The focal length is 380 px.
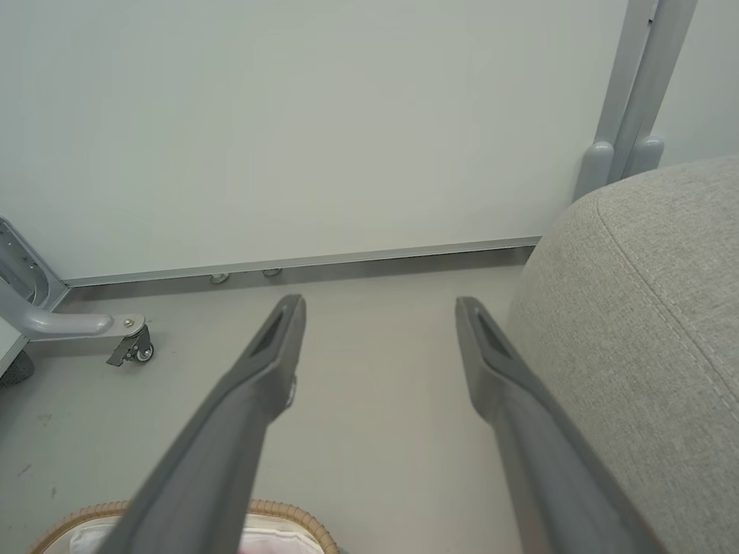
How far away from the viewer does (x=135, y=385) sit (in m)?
0.604

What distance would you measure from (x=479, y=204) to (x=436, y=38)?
9.49 inches

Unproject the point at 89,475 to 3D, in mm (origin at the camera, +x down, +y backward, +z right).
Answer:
(275, -502, -387)

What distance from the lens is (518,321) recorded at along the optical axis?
0.346 meters

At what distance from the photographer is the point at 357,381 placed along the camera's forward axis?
0.554 m

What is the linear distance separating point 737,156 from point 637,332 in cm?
18.4

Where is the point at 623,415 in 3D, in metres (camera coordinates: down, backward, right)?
(0.075, -0.202, 0.138)

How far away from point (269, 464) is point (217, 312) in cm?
32.0

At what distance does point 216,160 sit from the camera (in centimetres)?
53.4

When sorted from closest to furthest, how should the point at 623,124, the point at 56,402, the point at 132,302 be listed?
the point at 623,124 < the point at 56,402 < the point at 132,302

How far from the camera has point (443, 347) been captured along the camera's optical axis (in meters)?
0.577

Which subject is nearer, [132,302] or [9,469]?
[9,469]

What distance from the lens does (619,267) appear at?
23.3 cm

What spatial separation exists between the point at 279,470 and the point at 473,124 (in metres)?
0.515

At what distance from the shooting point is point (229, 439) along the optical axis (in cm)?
6.8

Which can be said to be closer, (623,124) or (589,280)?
(589,280)

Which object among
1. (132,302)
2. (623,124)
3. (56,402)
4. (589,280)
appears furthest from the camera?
(132,302)

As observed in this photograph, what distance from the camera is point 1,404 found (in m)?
0.609

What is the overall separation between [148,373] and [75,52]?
1.543ft

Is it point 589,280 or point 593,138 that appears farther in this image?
point 593,138

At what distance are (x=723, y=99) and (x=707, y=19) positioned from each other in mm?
112

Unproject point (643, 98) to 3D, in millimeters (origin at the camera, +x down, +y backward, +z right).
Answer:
(-228, -472, 350)

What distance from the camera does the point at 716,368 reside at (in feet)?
0.561
